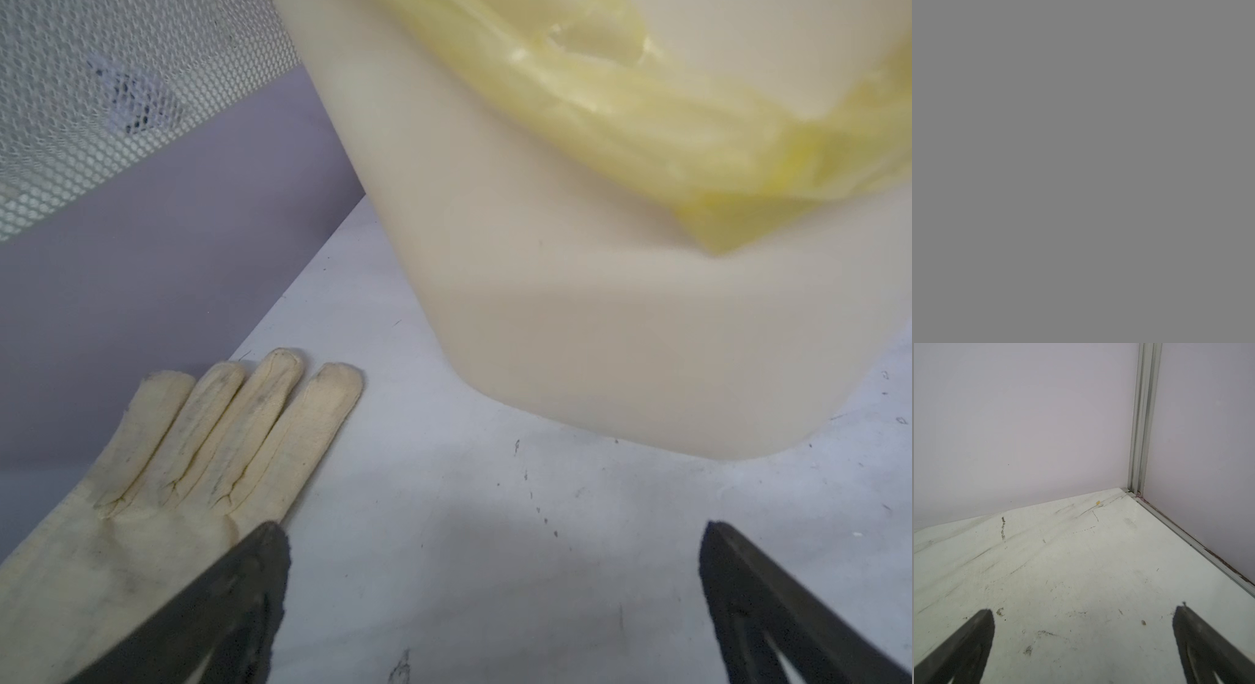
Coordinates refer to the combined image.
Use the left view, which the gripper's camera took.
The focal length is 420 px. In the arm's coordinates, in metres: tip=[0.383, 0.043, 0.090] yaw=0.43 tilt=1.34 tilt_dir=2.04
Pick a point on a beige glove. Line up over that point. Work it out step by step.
Beige glove: pixel (176, 472)
Spot straight below the gripper: (533, 647)
Error right in the picture: about -0.169 m
Error up in the picture: about 0.073 m
Picture right, in the arm's axes = (cos(yaw), sin(yaw)) = (cos(0.43), sin(0.43)) = (0.909, 0.417)
Picture up, in the arm's axes = (-sin(yaw), cos(yaw)) = (-0.417, 0.909)
Move = error right * picture right + error up * picture up = -0.169 * (0.909, 0.417) + 0.073 * (-0.417, 0.909) = (-0.184, -0.004) m
Target = tip + move = (0.383, 0.043) + (-0.184, -0.004) = (0.199, 0.039) m
Length of the move = sqrt((-0.184)^2 + (-0.004)^2) = 0.184 m
Lined up to begin with (within 0.02 m)? 0.184 >= 0.02, so no
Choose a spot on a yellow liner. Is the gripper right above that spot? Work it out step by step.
Yellow liner: pixel (739, 170)
Spot straight below the gripper: (533, 647)
Error right in the picture: about 0.054 m
Error up in the picture: about 0.027 m
Picture right, in the arm's axes = (cos(yaw), sin(yaw)) = (cos(0.43), sin(0.43)) = (0.909, 0.417)
Picture up, in the arm's axes = (-sin(yaw), cos(yaw)) = (-0.417, 0.909)
Move = error right * picture right + error up * picture up = 0.054 * (0.909, 0.417) + 0.027 * (-0.417, 0.909) = (0.038, 0.047) m
Target = tip + move = (0.383, 0.043) + (0.038, 0.047) = (0.421, 0.090) m
Length of the move = sqrt(0.038^2 + 0.047^2) = 0.060 m
Lined up (within 0.02 m)? 0.060 >= 0.02, so no
